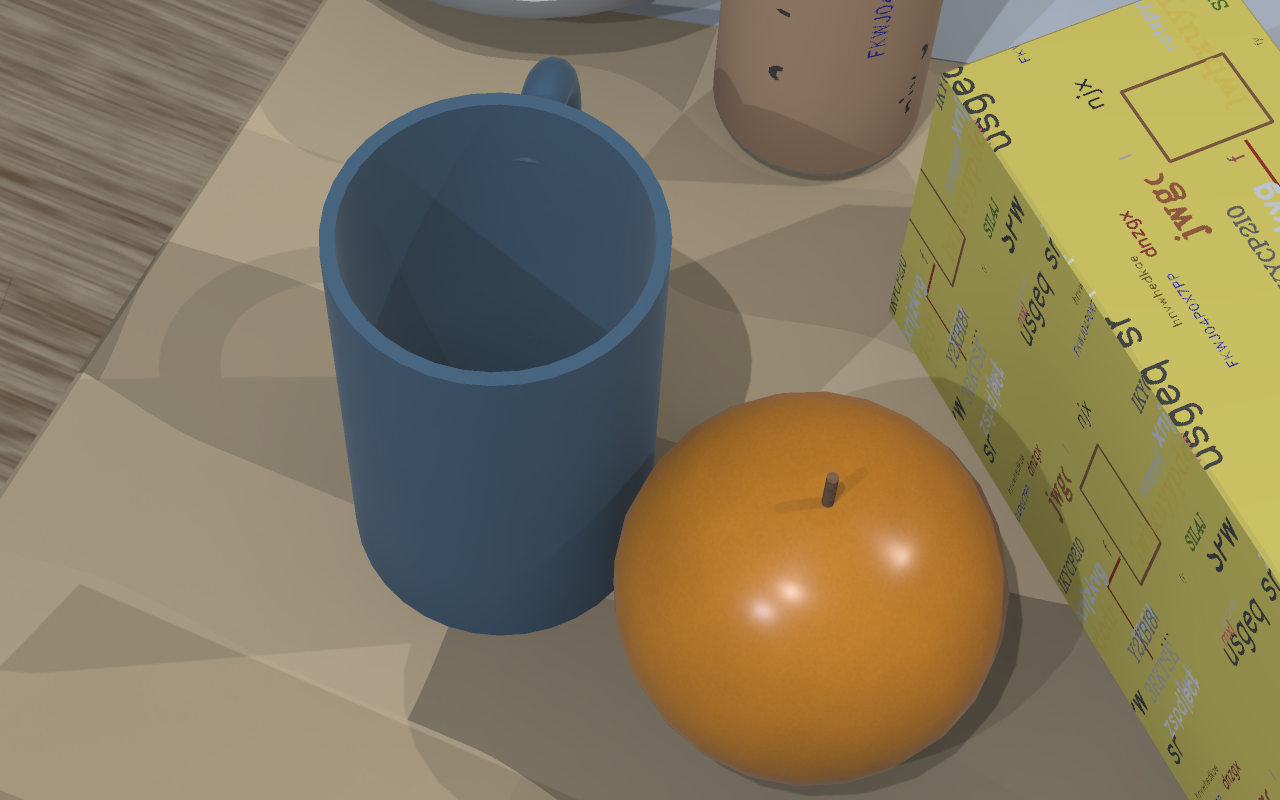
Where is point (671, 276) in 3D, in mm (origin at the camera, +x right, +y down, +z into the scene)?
(8, -30, 611)

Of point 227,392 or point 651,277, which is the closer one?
point 651,277

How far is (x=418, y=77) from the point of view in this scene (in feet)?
2.10

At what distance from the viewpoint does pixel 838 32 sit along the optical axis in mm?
573

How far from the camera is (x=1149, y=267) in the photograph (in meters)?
0.50

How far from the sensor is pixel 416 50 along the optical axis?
2.112 ft

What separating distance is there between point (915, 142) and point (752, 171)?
0.04m

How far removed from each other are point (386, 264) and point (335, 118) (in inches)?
4.54

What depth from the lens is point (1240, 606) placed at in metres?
0.49

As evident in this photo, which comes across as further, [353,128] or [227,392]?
[353,128]

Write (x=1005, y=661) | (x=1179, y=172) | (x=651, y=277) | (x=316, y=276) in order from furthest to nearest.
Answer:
(x=316, y=276) > (x=1005, y=661) > (x=1179, y=172) > (x=651, y=277)

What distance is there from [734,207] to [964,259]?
0.09 metres

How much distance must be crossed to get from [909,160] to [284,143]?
15.8 centimetres

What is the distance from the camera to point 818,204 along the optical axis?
2.046 ft

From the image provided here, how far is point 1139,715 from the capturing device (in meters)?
0.56

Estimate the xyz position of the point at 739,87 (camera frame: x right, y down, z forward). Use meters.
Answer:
(0.024, -0.076, 0.609)

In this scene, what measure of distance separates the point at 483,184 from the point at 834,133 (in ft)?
0.39

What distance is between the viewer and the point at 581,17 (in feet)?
2.14

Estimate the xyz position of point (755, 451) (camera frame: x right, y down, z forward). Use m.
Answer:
(0.023, 0.010, 0.503)

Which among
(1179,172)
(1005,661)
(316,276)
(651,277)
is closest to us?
(651,277)

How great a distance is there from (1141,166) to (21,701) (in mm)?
268

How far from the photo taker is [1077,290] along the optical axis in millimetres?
504

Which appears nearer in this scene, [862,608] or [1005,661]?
[862,608]
